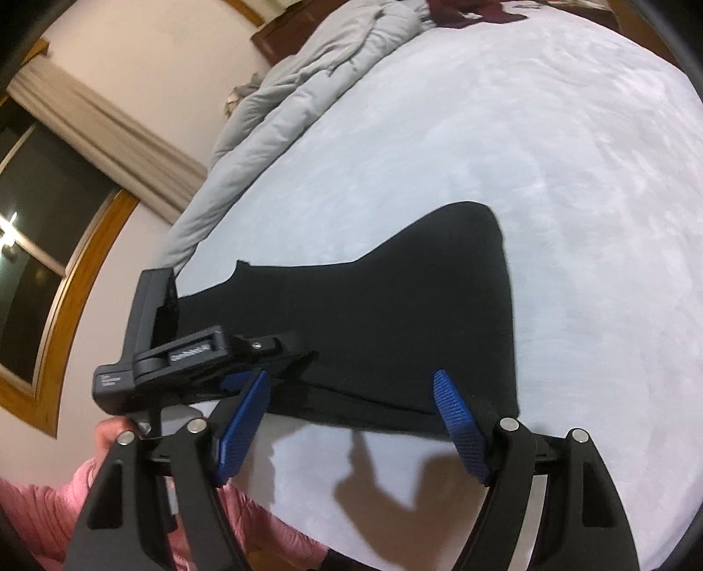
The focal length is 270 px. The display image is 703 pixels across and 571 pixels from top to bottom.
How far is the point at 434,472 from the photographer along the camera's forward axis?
152mm

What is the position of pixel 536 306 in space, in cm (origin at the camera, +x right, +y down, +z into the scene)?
(13.6, 0.6, 16.3)

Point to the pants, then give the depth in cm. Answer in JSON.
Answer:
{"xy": [395, 320], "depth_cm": 21.5}

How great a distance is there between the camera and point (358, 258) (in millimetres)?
304

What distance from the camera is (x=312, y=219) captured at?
41.4 centimetres

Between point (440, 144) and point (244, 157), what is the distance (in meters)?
0.626

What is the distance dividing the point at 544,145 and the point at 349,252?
10.81 inches

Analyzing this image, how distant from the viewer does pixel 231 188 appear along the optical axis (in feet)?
2.334

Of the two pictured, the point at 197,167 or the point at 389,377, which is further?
the point at 197,167

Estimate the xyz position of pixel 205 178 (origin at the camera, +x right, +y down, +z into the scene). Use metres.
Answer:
(-0.821, -0.685, 1.267)

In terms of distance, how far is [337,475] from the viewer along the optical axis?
0.192 metres

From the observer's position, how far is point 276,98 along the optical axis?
811 millimetres

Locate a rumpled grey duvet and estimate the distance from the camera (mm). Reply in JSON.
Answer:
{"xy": [299, 96], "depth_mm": 705}

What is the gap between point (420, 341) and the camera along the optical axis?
0.637 ft

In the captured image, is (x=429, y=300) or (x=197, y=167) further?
(x=197, y=167)

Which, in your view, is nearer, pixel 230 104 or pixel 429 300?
pixel 429 300

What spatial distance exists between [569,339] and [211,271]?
66.3 cm

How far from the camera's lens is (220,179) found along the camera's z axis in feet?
2.276

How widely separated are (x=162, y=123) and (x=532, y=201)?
184.4 centimetres
